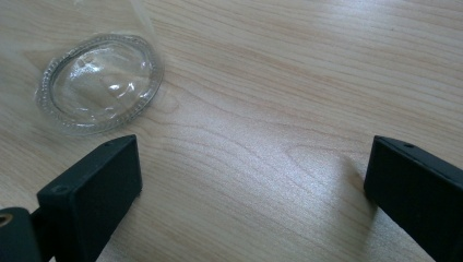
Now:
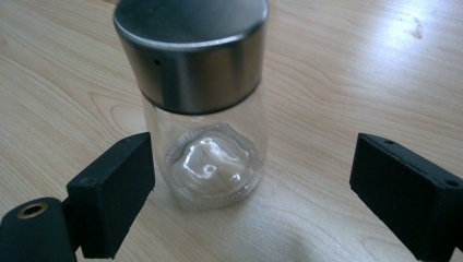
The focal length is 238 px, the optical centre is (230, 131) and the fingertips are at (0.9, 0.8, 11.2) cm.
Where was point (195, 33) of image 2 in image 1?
out of view
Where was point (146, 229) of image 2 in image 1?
[1, 172]
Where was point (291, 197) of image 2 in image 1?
[200, 108]
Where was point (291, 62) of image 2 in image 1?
out of view
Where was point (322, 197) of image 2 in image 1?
[242, 104]
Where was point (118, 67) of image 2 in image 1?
out of view
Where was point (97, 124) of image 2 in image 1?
out of view
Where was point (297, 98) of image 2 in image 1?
out of view
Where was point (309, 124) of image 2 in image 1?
[231, 19]
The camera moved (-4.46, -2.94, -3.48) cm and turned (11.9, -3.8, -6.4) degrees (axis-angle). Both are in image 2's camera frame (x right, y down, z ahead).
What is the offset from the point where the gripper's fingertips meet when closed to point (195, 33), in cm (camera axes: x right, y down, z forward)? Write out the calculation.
Same point in image 1: out of view, so can't triangulate
Estimated depth ≈ 6.8 cm
Right of the camera = (x - centre x) * depth / focal length = (195 - 230) * 6.8 / 238 = -1.0 cm
Down from the camera = (y - centre y) * depth / focal length = (33 - 131) * 6.8 / 238 = -2.8 cm
From the fingertips = (right, down, depth) - fingertips = (-1.0, -2.8, 6.8) - (0.9, 0.8, 11.2) = (-1.9, -3.6, -4.4) cm
Between the fingers? no
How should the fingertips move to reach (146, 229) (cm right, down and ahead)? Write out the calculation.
Same point in image 1: (1, 172)
Lens distortion: small
Corrected for the turn = (1, 172) rotated by (-11.9, 3.8, 6.4) degrees = (14, 196)
Disparity in x = 14 - 146 = -132 px
Pixels from centre = 14 - 230 = -216 px
Depth = (focal length * move right - pixels from centre * move ahead) / disparity = (238 * (-4.46) - (-216) * (-3.48)) / (-132) = (-1061.48 - 751.68) / (-132) = -1813.16 / (-132) = 13.7 cm
Right of the camera = (x - centre x) * depth / focal length = (146 - 230) * 13.7 / 238 = -4.8 cm
Down from the camera = (y - centre y) * depth / focal length = (229 - 131) * 13.7 / 238 = 5.6 cm
From the fingertips = (right, down, depth) - fingertips = (-4.8, 5.6, 13.7) - (0.9, 0.8, 11.2) = (-5.7, 4.8, 2.5) cm
Between the fingers? no
